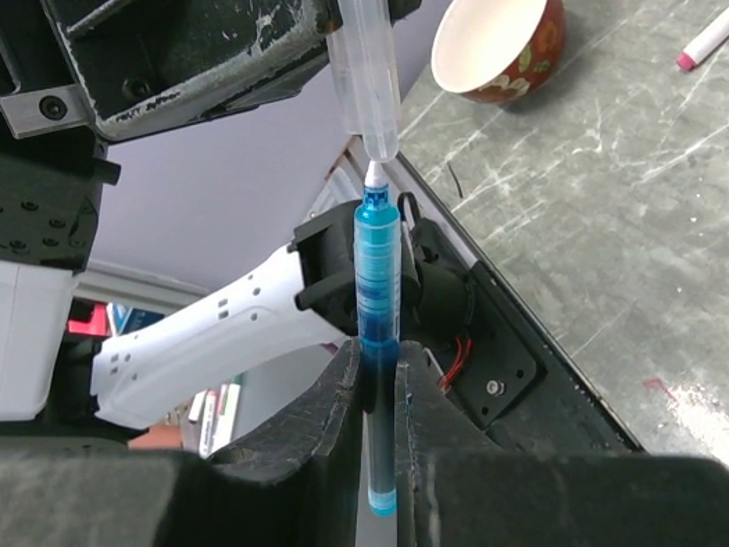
Query: Now find how far the spot at x=643, y=153 is from the spot at x=89, y=95.
[a] 13.5 inches [b] 6.4 inches
Result: [a] 13.5 inches
Query: Checking: how far is the spot at x=329, y=256 from the spot at x=204, y=324?
[a] 7.6 inches [b] 1.2 inches [c] 2.2 inches [d] 4.1 inches
Result: [d] 4.1 inches
Query: Seen from the camera, which is farther off, the spot at x=471, y=210 or the spot at x=207, y=93?
[a] the spot at x=471, y=210 [b] the spot at x=207, y=93
Result: [a] the spot at x=471, y=210
